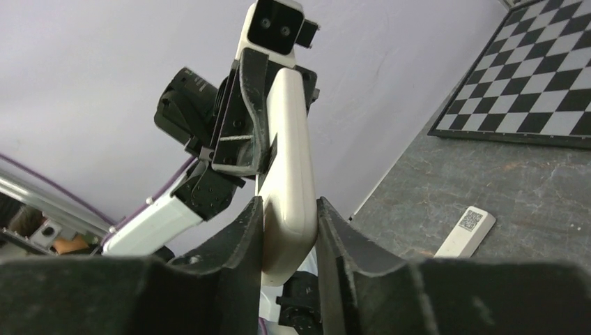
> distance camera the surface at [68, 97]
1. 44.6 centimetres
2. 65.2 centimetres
2
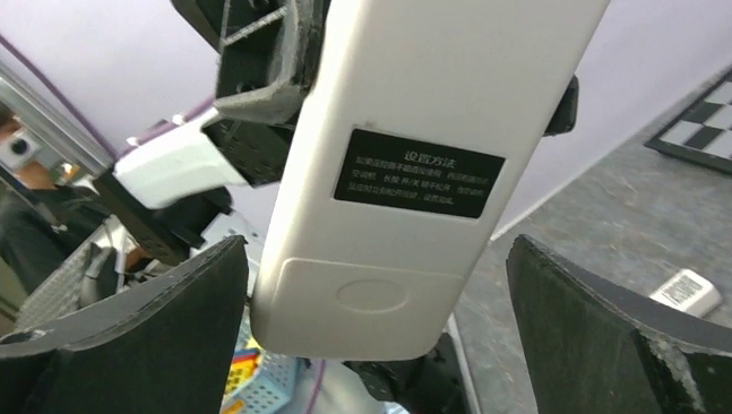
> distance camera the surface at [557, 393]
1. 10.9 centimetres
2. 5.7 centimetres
1
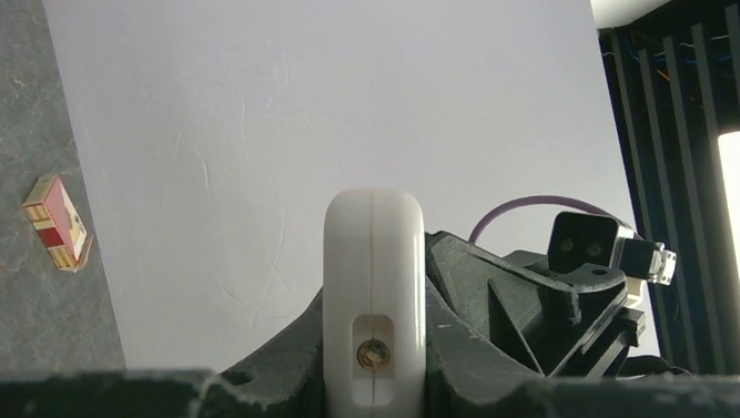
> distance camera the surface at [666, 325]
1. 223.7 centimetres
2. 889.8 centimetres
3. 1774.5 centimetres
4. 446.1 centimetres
1
